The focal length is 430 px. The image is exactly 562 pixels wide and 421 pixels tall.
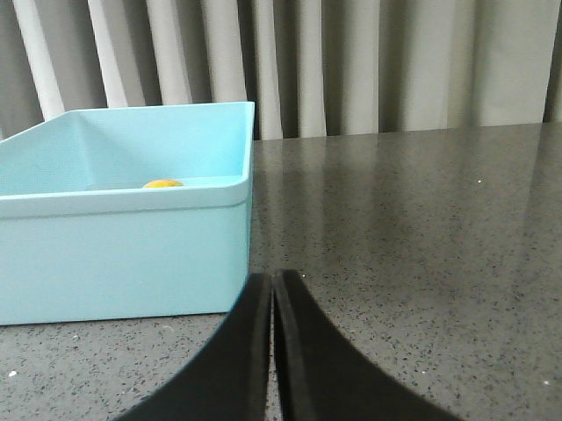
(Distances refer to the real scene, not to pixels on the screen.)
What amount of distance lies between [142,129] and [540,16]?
656 millimetres

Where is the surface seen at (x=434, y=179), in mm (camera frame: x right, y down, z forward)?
(193, -15, 547)

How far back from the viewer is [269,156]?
2.216ft

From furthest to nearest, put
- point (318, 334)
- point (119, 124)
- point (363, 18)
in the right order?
point (363, 18) → point (119, 124) → point (318, 334)

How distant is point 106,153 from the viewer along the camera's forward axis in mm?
574

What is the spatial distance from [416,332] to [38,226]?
0.826ft

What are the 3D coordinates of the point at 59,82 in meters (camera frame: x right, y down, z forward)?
(-0.368, -0.181, 0.719)

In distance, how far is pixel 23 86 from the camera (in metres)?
0.755

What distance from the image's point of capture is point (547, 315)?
296 mm

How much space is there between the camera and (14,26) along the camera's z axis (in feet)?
2.342

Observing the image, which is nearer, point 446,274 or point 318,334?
point 318,334

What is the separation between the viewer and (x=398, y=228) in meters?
0.426

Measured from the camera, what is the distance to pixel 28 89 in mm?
760

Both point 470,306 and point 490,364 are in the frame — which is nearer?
point 490,364

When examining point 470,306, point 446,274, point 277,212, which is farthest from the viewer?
point 277,212

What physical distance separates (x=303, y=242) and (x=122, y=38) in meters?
0.499

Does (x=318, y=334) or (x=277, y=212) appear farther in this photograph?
(x=277, y=212)

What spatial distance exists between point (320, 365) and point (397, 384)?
1.2cm

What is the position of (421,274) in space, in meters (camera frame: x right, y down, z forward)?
(0.112, 0.067, 0.348)

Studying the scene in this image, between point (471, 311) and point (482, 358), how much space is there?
0.045 metres

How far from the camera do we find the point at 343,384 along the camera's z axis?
0.214 ft

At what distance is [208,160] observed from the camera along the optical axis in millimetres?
582

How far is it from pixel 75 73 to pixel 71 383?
61.3cm
